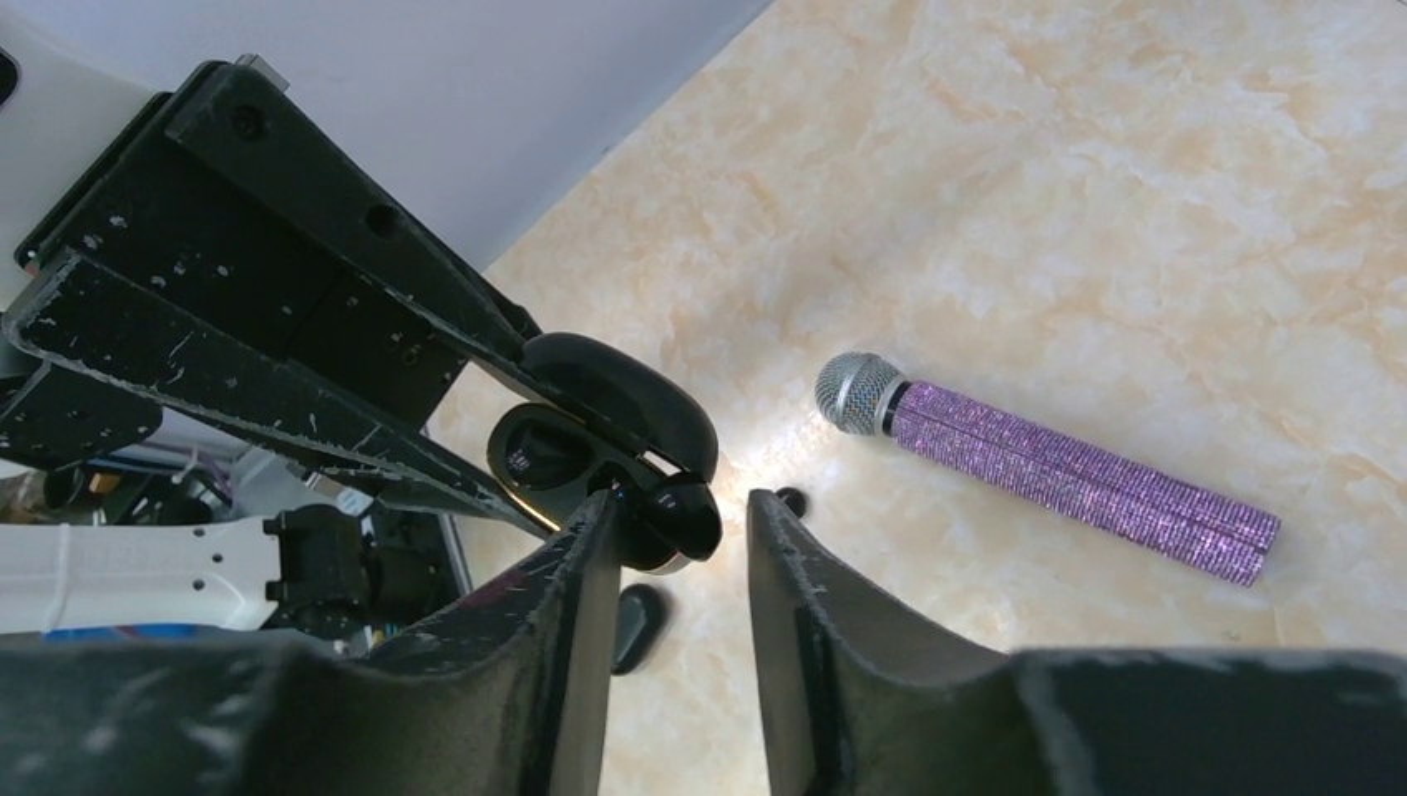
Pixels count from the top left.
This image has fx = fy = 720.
Side to side, the width of the purple glitter microphone is about 3.8 cm.
